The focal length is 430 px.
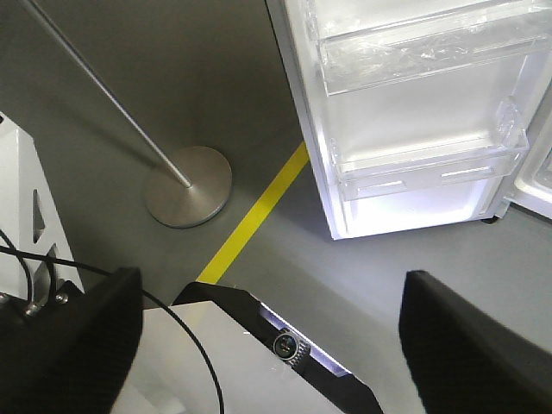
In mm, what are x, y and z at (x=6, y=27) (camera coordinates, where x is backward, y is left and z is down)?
(-2088, 1309, -817)

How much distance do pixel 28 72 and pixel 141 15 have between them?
0.548 m

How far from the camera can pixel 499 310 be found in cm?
97.4

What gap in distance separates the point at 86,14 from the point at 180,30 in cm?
56.5

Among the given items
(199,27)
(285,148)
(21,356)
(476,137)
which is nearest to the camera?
(21,356)

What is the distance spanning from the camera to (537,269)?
3.265 ft

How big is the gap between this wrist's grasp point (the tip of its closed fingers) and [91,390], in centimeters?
5.0

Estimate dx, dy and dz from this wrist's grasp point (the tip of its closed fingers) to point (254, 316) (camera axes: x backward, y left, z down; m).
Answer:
(-0.820, 0.044, 0.242)

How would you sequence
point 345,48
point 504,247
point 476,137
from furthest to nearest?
point 504,247 → point 476,137 → point 345,48

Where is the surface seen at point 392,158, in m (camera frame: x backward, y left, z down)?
(-0.690, -0.192, -0.058)

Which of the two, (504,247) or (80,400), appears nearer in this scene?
(80,400)

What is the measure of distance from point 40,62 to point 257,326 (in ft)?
5.276

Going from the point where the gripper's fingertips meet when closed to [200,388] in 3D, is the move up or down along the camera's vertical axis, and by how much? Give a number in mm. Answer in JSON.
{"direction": "down", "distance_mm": 307}

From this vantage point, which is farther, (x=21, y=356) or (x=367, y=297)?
(x=367, y=297)

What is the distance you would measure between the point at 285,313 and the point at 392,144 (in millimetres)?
567

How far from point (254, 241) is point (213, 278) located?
0.148m

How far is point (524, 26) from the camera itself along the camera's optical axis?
43.8 centimetres

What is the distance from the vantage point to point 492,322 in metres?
0.089

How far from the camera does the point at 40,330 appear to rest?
0.277ft

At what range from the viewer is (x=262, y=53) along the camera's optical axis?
153.4 cm

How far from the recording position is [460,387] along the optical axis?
0.292 ft

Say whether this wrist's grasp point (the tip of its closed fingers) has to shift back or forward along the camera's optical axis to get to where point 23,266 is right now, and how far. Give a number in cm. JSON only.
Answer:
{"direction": "forward", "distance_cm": 31.0}

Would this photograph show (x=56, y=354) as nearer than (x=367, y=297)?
Yes

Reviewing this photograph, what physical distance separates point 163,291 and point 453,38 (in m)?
0.984

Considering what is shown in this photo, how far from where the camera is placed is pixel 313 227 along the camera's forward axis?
116.8 cm

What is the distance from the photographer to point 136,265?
1237 mm

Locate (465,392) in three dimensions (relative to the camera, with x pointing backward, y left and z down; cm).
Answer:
(-8.7, -3.9, 4.0)
